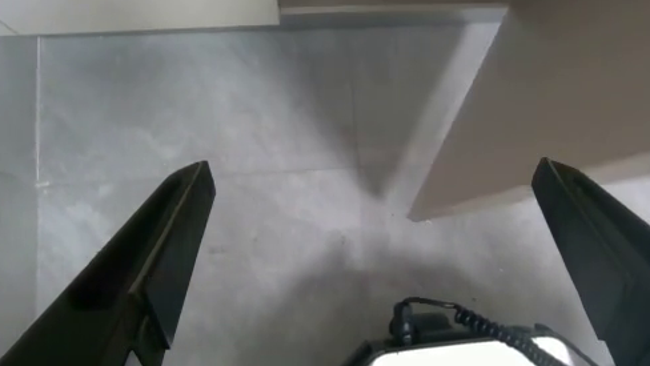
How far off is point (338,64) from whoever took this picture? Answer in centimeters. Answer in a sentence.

The distance from the camera to point (338,64) is 77.8 centimetres.

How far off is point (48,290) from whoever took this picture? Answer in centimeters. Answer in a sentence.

The distance from the camera to point (48,290) is 70.4 centimetres.

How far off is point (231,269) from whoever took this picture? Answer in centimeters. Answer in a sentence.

The distance from the camera to point (231,269) is 72.6 centimetres.

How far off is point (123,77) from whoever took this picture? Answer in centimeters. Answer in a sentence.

The distance from the camera to point (123,77) is 76.3 centimetres.

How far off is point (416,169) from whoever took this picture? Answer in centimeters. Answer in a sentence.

The distance from the camera to point (416,169) is 76.3 centimetres.

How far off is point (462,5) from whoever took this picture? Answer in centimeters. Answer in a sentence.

The distance from the camera to point (462,5) is 61.6 centimetres.

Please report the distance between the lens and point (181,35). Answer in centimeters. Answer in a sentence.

The camera's distance to point (181,35) comes out to 77.6 centimetres.

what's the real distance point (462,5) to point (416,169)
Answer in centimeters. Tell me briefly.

Straight-line distance, point (462,5) to point (416,169): 27.5 centimetres.

